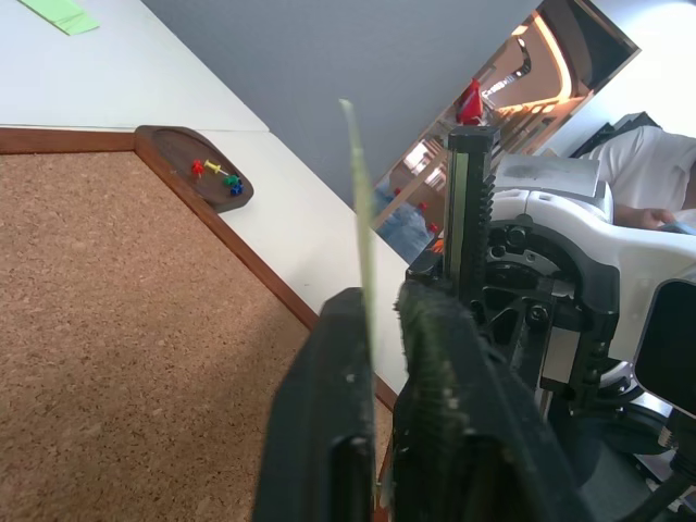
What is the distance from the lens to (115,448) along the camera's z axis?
15.6cm

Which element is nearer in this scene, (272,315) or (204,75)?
(272,315)

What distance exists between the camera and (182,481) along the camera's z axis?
0.539 feet

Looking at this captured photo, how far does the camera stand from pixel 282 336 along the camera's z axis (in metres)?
0.271

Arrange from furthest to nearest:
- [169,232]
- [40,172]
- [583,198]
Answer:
[169,232], [40,172], [583,198]

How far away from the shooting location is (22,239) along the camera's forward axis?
19.0 cm

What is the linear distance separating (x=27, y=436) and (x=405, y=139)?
65.7 centimetres

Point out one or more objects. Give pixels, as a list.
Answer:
- paper [364, 216]

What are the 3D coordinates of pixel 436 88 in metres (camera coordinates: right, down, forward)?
(0.141, -0.277, 0.677)

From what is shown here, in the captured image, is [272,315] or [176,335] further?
[272,315]

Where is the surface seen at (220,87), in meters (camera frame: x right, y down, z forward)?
(-0.179, -0.249, 0.602)

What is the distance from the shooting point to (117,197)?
254 millimetres

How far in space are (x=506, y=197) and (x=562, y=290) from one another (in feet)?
0.130

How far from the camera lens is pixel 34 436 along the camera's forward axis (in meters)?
0.141

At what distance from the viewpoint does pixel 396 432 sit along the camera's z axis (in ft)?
0.228

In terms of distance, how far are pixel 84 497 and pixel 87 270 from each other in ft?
0.341

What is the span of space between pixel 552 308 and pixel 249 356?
16.5 centimetres

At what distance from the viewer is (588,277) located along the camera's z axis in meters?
0.130
